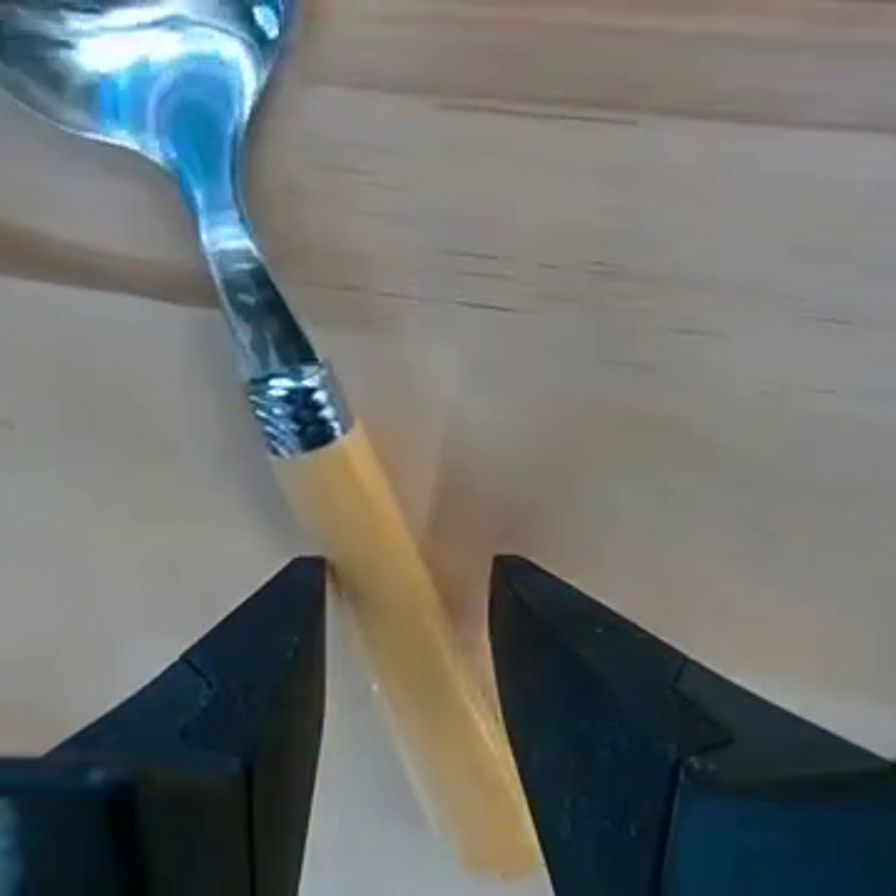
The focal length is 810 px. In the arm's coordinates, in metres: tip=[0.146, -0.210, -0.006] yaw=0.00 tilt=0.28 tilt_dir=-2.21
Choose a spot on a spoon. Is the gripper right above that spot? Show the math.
Spoon: pixel (143, 73)
Going straight down, the gripper lands at: (421, 577)
Offset right in the image: about -0.034 m
Offset up in the image: about 0.063 m
Image right, in the arm's axes = (cos(yaw), sin(yaw)) = (cos(0.00), sin(0.00)) = (1.000, 0.000)
Image up, in the arm's axes = (-sin(yaw), cos(yaw)) = (0.000, 1.000)
Move = offset right * image right + offset up * image up = -0.034 * (1.000, 0.000) + 0.063 * (0.000, 1.000) = (-0.034, 0.063) m
Goal = tip + move = (0.146, -0.210) + (-0.034, 0.063) = (0.112, -0.147) m
Length of the move = sqrt((-0.034)^2 + 0.063^2) = 0.072 m
Lined up (within 0.02 m)? 0.072 >= 0.02, so no
